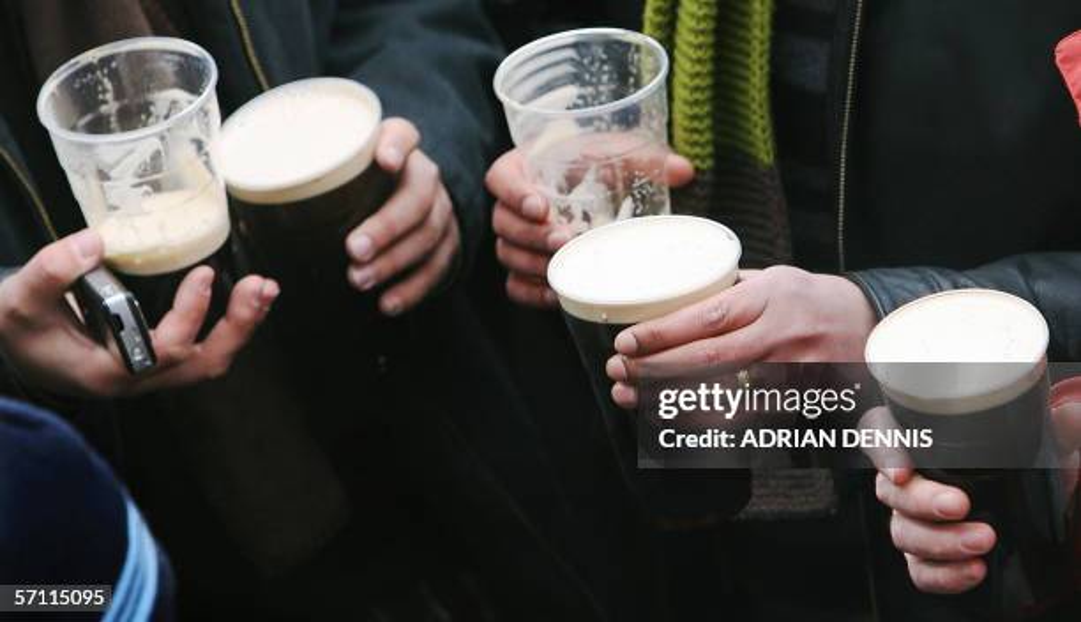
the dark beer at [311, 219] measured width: 87 millimeters.
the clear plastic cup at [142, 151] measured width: 86 millimeters.
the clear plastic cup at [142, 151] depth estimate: 1066 millimeters.
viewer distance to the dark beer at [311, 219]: 1108 millimeters.
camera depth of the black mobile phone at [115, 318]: 1018 millimeters.
